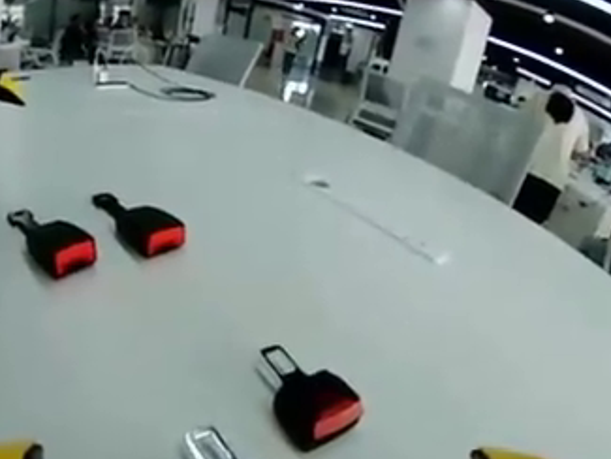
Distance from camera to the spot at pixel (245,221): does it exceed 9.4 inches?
Yes.
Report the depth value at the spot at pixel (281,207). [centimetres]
Roughly 57.6 centimetres from the viewpoint.
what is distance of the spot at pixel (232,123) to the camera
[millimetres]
982 millimetres, roughly.
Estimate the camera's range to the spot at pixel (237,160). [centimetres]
It's 72.0 centimetres away.
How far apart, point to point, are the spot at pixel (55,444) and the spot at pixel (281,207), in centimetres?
I'd say 44.2 centimetres.
